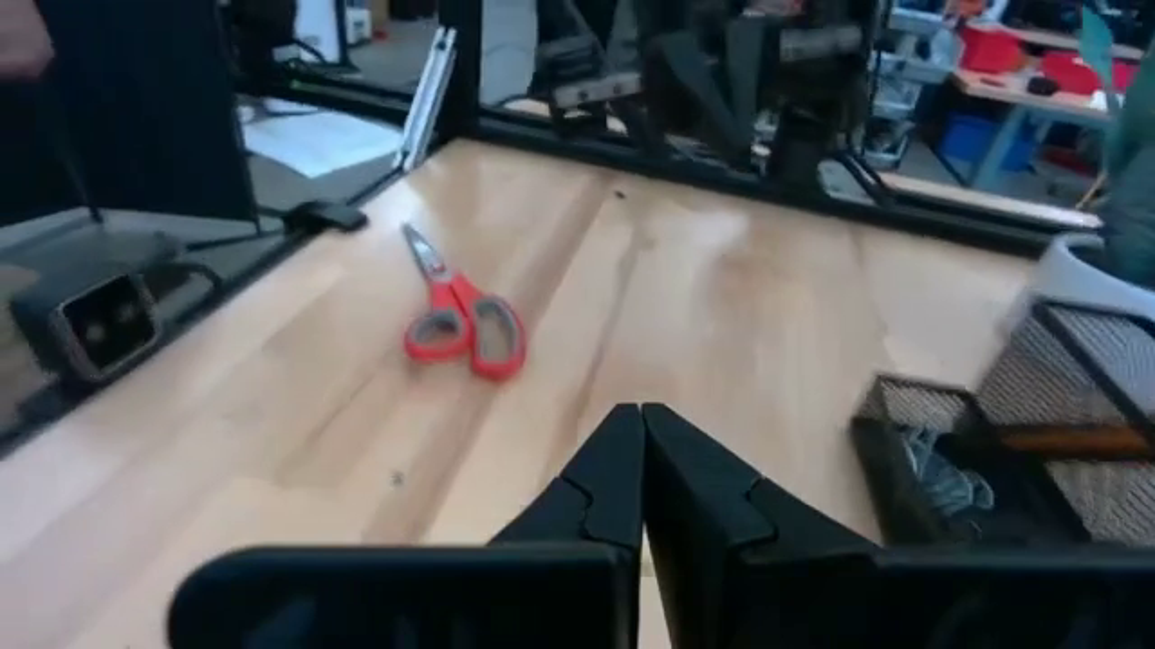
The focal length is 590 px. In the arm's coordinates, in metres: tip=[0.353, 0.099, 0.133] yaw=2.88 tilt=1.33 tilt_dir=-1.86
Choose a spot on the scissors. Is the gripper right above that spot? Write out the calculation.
Scissors: at (459, 316)
Going straight down, the gripper lands: below the image
Error right in the image ≈ -0.073 m
Error up in the image ≈ 0.214 m
Image right, in the arm's axes = (cos(yaw), sin(yaw)) = (cos(2.88), sin(2.88)) = (-0.966, 0.259)
Image up, in the arm's axes = (-sin(yaw), cos(yaw)) = (-0.259, -0.966)
Move = error right · image right + error up · image up = -0.073 · (-0.966, 0.259) + 0.214 · (-0.259, -0.966) = (0.015, -0.226) m
New position = tip + move = (0.353, 0.099) + (0.015, -0.226) = (0.368, -0.127) m
Distance to move = √(0.015² + (-0.226)²) = 0.226 m
Lined up (within 0.02 m)? 0.226 ≥ 0.02, so no
